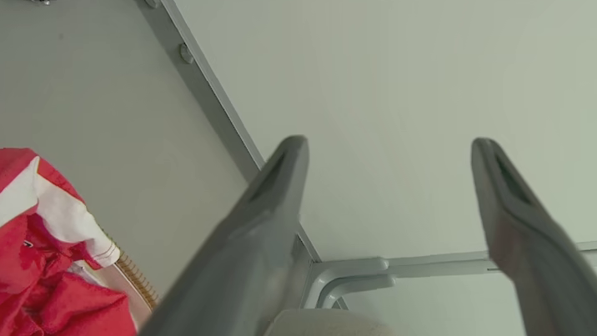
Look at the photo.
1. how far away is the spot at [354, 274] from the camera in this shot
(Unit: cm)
about 96.7 centimeters
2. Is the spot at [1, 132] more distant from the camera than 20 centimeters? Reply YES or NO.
YES
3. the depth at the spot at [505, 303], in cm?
about 93.7 centimeters
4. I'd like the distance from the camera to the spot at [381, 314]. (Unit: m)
about 1.093 meters
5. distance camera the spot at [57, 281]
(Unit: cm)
about 41.8 centimeters
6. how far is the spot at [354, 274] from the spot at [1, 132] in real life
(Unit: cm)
about 71.4 centimeters
